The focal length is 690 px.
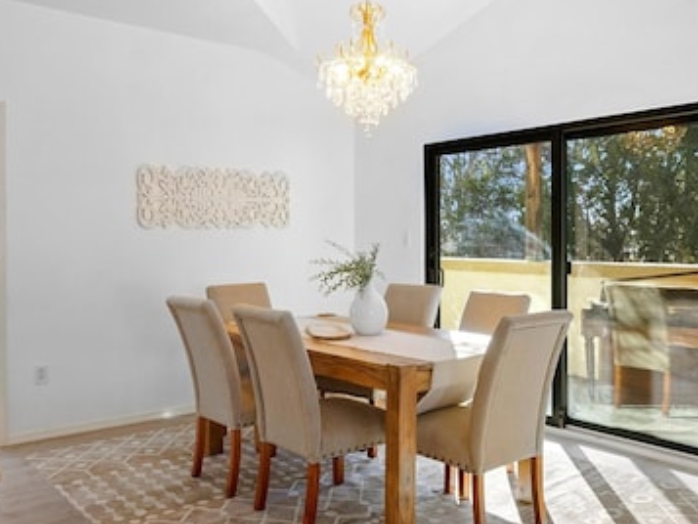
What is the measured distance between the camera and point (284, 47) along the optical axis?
5152 mm

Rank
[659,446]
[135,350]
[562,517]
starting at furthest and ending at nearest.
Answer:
1. [135,350]
2. [659,446]
3. [562,517]

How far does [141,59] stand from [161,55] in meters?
0.15

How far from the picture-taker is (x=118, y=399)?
4725mm

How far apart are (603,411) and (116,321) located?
3.23 meters

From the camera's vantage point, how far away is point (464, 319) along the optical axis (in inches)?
159

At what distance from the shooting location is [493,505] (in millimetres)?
3182

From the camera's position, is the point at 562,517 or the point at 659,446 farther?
the point at 659,446

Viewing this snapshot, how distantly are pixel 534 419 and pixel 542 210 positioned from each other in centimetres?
201

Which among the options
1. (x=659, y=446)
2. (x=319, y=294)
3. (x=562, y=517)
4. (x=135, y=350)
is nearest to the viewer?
(x=562, y=517)

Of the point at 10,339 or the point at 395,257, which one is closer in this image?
the point at 10,339

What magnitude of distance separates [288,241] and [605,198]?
2.52 meters

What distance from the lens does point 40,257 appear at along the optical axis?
4.40 metres

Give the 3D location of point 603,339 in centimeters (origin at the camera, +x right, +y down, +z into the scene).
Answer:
(160, 49, 420)

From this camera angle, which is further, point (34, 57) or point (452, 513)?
point (34, 57)

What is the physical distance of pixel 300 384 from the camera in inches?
112

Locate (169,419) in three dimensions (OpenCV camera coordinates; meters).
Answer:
(-1.24, 1.10, 4.86)

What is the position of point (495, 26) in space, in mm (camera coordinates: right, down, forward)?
(1017, -1622, 4674)

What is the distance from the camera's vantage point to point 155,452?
4.07 m

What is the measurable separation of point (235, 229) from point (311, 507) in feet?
9.20

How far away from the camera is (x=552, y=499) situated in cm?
323

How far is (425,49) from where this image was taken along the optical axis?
5231 millimetres

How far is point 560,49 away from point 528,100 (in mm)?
377
